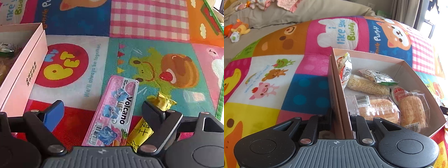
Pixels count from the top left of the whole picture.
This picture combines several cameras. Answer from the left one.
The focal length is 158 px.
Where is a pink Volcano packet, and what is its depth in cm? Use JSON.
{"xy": [113, 114], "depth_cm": 18.5}
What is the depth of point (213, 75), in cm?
26.4
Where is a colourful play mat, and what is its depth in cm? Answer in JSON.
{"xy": [148, 7], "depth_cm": 35.0}
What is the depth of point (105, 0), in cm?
35.9
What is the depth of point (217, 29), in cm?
33.3
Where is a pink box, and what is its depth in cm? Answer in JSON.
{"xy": [25, 71], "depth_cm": 21.4}
